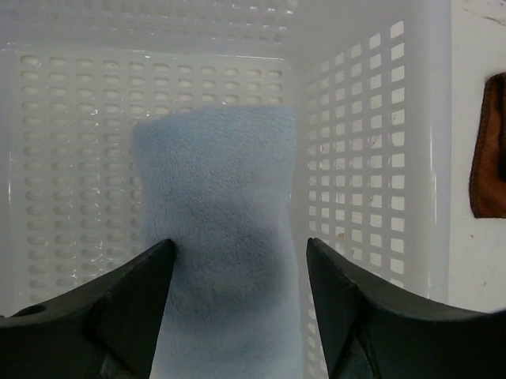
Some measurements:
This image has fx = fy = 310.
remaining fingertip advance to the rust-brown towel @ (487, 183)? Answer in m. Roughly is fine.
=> 0.09 meters.
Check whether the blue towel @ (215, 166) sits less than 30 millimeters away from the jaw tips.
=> No.
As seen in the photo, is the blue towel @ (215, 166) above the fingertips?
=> Yes.
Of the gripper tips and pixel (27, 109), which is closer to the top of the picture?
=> Pixel (27, 109).
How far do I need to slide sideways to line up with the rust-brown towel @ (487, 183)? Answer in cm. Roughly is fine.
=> Right 20 centimeters.
